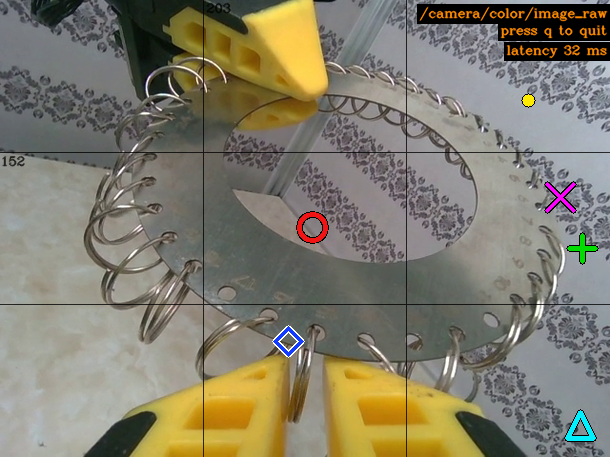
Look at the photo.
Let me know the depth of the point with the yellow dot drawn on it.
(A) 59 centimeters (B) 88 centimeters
(A) 59 centimeters
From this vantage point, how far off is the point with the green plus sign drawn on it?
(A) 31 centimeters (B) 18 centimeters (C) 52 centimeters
(C) 52 centimeters
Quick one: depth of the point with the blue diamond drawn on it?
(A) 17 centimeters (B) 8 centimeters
(B) 8 centimeters
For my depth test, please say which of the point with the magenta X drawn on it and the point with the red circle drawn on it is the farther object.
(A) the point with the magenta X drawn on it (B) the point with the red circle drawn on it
(B) the point with the red circle drawn on it
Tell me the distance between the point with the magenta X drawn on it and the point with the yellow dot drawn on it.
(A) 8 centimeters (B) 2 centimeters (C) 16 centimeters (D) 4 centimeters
(C) 16 centimeters
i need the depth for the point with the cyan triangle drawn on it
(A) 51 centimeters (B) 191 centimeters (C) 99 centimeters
(A) 51 centimeters
